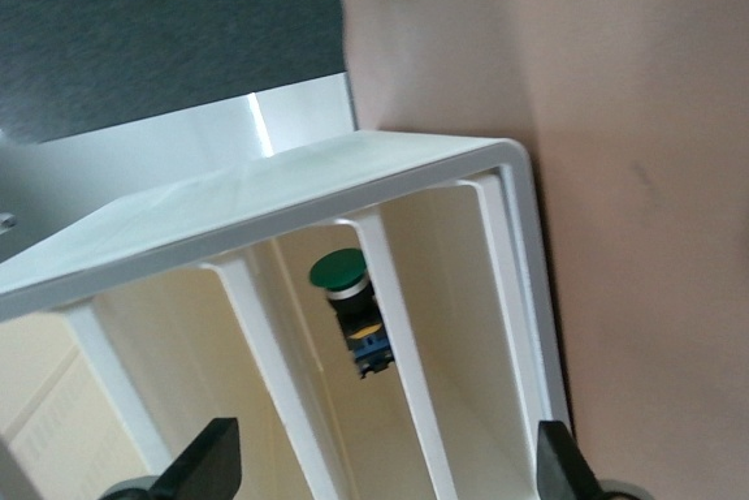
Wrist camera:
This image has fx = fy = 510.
Input: Which direction along each gripper axis, and how far, to get the fingertips on the green button?
Output: Left: 3.7 cm, up: 4.3 cm, forward: 14.7 cm.
